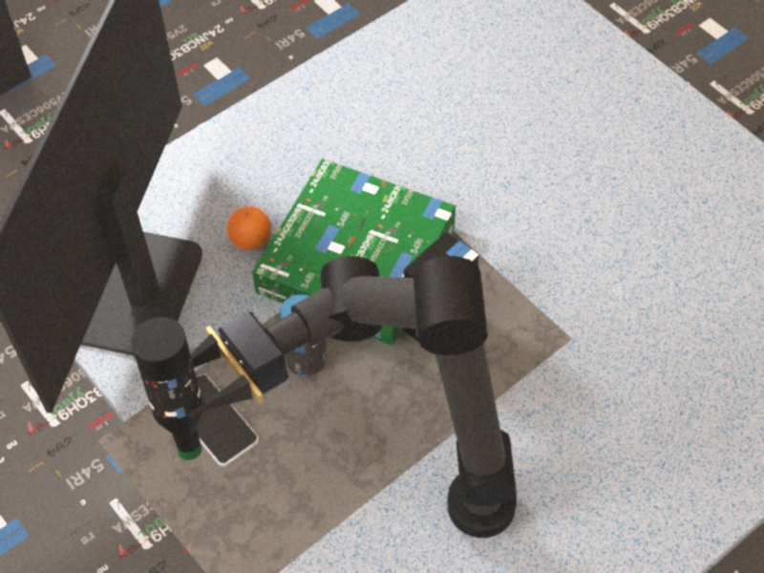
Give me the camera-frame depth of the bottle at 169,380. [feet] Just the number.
4.7

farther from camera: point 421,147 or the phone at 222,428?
point 421,147

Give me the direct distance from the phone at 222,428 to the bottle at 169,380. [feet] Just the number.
1.5

